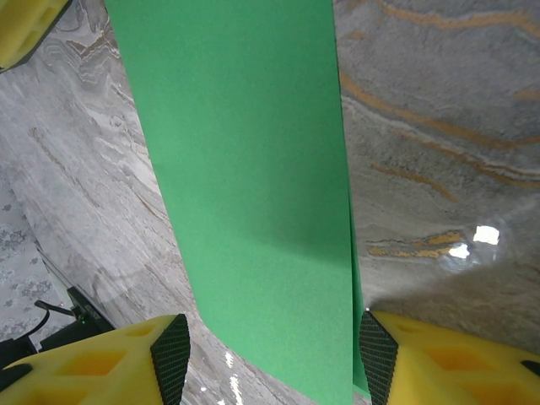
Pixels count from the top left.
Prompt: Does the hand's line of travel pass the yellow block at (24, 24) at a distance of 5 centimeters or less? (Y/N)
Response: N.

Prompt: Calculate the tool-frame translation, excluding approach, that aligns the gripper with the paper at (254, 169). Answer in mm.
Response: Left 6 millimeters and up 38 millimeters.

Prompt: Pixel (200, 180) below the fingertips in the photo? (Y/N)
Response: N.

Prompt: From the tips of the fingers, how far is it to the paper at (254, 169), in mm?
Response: Approx. 47 millimeters.

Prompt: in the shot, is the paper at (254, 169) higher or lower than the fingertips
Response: Higher.

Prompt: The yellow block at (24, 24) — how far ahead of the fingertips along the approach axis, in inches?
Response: Approx. 2 inches.

